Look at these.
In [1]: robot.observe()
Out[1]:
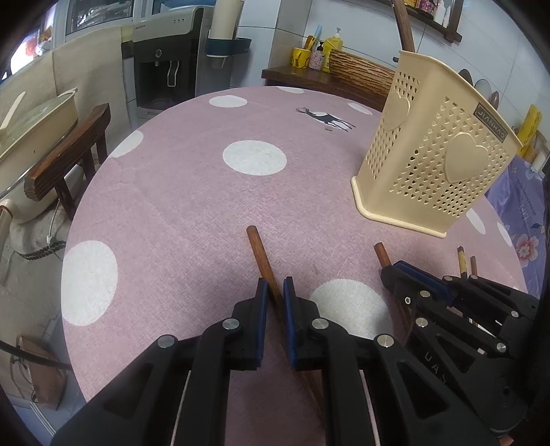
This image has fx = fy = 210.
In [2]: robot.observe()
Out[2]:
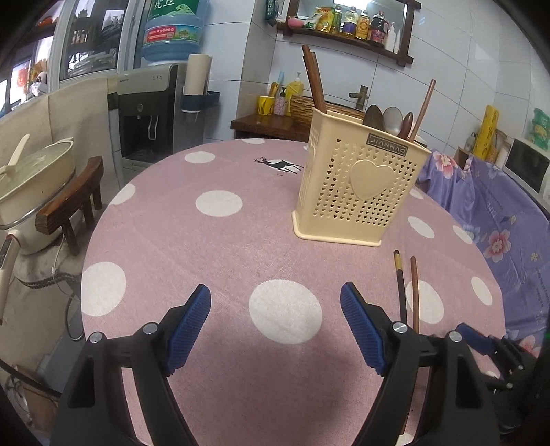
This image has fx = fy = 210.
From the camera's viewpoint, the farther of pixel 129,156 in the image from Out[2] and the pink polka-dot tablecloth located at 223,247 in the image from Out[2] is pixel 129,156 in the image from Out[2].
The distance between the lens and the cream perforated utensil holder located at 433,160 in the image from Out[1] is 126 mm.
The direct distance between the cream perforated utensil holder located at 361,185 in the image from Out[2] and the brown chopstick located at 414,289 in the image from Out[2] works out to 150 mm.
